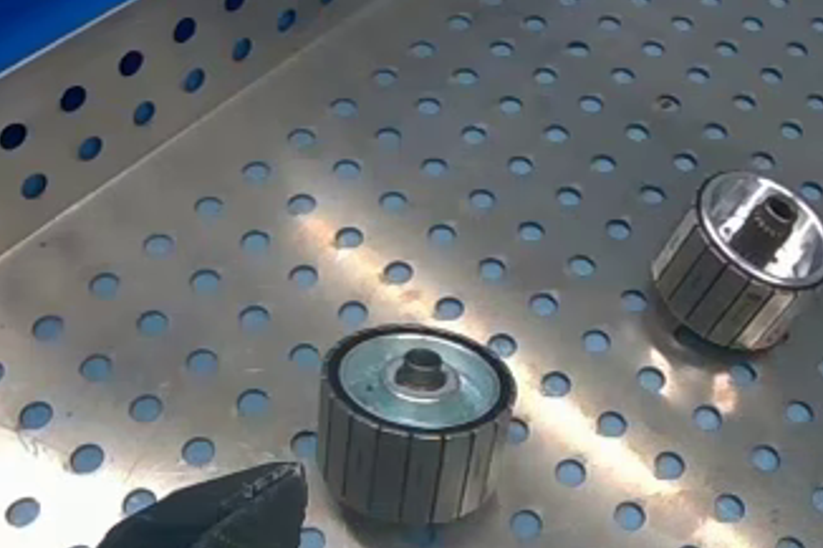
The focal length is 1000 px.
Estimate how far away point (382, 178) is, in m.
0.258
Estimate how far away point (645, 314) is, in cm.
25.1
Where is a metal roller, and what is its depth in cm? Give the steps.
Location: (415, 395)
Edge pixels: (321, 425), (506, 425)
Size in pixels = 506 - 321 = 185 px
Physical size ~ 3.5 cm
Distance from the camera = focal length * physical size / size in pixels = 1000 * 3.5 / 185 = 18.9 cm
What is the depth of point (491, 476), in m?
0.201
